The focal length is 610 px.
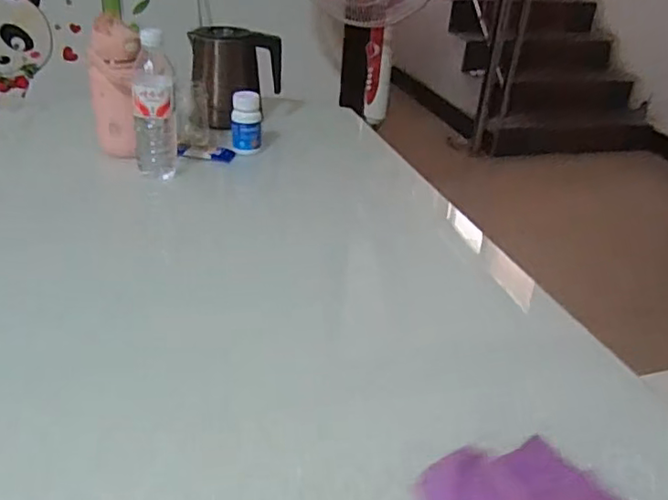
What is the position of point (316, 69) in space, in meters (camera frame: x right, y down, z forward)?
(-0.054, -0.553, 1.854)

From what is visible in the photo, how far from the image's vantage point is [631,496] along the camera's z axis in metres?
0.49

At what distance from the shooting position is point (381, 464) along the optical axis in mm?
504

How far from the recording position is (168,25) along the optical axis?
69.62 inches

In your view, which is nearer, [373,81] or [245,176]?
[245,176]

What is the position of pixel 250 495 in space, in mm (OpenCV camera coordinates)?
(-64, 190, 465)

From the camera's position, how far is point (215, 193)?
1200 mm

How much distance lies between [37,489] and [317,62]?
160.2 centimetres

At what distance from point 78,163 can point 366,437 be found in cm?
182.1

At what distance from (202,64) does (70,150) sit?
1054 mm

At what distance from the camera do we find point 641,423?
1.790 feet

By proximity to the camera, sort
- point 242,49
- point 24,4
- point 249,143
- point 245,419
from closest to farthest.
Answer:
1. point 245,419
2. point 249,143
3. point 242,49
4. point 24,4

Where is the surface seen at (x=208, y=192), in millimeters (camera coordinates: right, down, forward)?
(-246, -114, 1185)

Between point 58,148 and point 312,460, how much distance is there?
1.79 m

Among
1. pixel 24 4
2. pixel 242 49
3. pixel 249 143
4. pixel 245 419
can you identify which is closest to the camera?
pixel 245 419

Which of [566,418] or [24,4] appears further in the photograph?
[24,4]

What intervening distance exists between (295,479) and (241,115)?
721 millimetres

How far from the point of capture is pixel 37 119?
1.89 meters

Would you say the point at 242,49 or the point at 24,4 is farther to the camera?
the point at 24,4

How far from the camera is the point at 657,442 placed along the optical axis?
536 millimetres

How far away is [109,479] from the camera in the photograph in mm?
468

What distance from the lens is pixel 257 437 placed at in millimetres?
514

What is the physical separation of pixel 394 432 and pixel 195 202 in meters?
0.74
